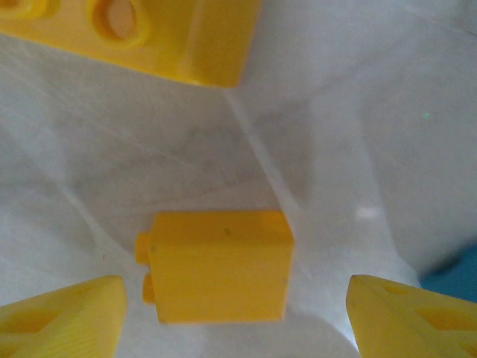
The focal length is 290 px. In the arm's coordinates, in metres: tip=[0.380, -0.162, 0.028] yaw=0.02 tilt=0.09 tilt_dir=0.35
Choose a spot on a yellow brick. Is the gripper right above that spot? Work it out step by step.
Yellow brick: pixel (220, 265)
Spot straight below the gripper: (236, 290)
Offset right in the picture ≈ -0.005 m
Offset up in the picture ≈ 0.017 m
Picture right, in the arm's axes = (cos(yaw), sin(yaw)) = (cos(0.02), sin(0.02)) = (1.000, 0.020)
Picture up, in the arm's axes = (-sin(yaw), cos(yaw)) = (-0.020, 1.000)
Move = offset right × picture right + offset up × picture up = -0.005 × (1.000, 0.020) + 0.017 × (-0.020, 1.000) = (-0.005, 0.017) m
Target = tip + move = (0.380, -0.162) + (-0.005, 0.017) = (0.375, -0.145) m
Distance to move = √((-0.005)² + 0.017²) = 0.018 m
Lined up (within 0.02 m)? 0.018 < 0.02, so yes
